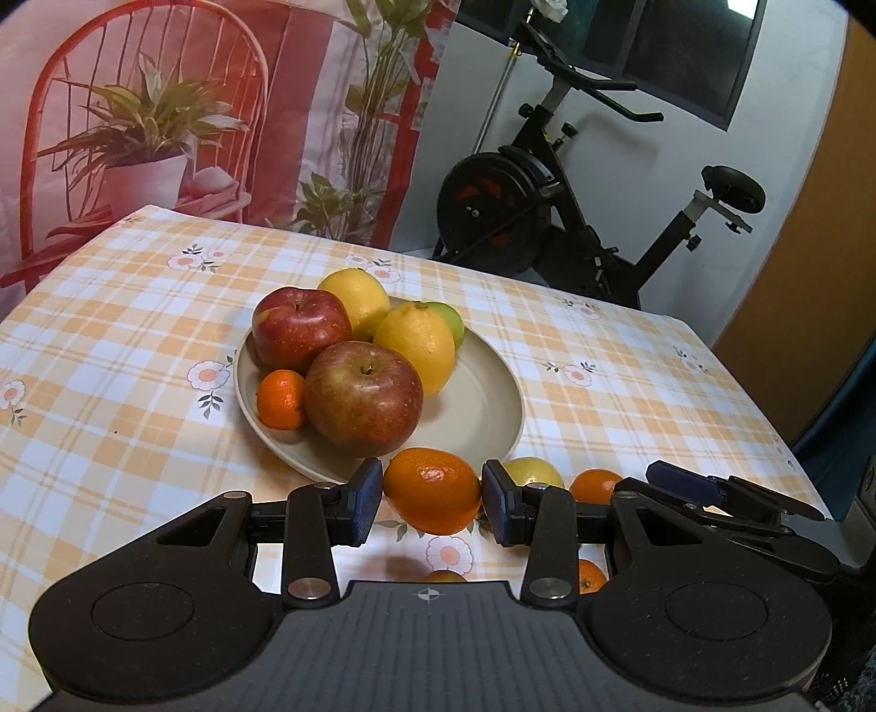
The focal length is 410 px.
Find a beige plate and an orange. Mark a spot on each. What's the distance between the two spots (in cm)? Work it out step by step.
Beige plate: pixel (476, 416), depth: about 29.1 cm
Orange: pixel (433, 488), depth: about 14.4 cm
Gap in the image plane: about 3.3 cm
Depth gap = 29.1 - 14.4 = 14.7 cm
Total distance = sqrt(gap in the image plane^2 + depth gap^2) = sqrt(3.3^2 + 14.7^2) = 15.1 cm
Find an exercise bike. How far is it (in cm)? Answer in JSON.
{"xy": [497, 201], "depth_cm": 132.0}
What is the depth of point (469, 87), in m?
1.325
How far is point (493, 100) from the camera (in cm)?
142.7
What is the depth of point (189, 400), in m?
0.236
